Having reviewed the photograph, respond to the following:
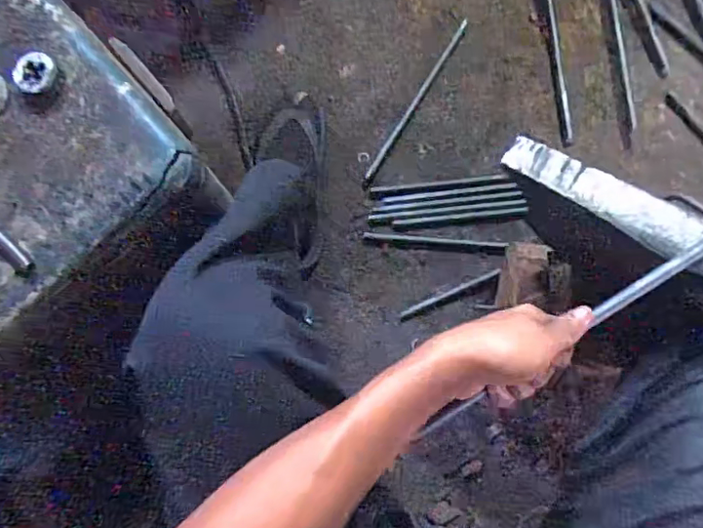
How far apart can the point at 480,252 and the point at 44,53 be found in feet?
1.937

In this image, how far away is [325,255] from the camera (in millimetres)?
779

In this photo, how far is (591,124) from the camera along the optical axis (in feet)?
2.698

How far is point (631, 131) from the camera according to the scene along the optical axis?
0.820 metres

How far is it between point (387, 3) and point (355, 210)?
0.338 m

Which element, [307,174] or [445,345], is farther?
[307,174]

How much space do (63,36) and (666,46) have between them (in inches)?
32.72

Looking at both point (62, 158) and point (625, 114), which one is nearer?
point (62, 158)

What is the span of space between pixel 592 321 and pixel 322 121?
52.3 cm

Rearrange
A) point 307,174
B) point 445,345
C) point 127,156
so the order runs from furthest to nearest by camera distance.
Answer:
point 307,174
point 127,156
point 445,345

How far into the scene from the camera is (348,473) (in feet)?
1.108

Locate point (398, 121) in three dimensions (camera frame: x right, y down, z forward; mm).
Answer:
(72, -217, 841)

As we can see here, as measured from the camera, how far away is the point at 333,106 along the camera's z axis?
0.824 m

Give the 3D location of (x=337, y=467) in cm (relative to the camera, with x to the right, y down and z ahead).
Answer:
(-0.8, 12.4, 33.0)

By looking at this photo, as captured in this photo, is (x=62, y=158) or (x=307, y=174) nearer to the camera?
(x=62, y=158)

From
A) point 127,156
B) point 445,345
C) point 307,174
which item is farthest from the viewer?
point 307,174

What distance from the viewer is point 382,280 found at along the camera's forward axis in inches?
31.51

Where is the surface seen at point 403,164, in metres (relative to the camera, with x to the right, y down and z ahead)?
(0.079, -0.151, 0.836)

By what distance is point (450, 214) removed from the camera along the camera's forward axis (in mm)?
836

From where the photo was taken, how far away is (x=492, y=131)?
83.9cm

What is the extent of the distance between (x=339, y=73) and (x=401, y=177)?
18.1cm

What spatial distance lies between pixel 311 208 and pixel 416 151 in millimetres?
192

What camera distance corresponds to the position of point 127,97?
46.0 centimetres
